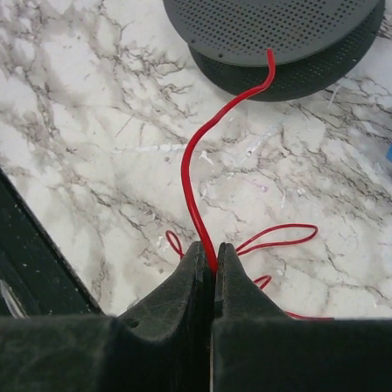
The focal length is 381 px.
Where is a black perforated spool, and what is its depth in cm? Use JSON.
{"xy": [276, 26], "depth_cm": 30.4}
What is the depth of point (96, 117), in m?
0.412
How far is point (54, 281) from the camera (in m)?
0.385
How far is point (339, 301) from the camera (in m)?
0.315
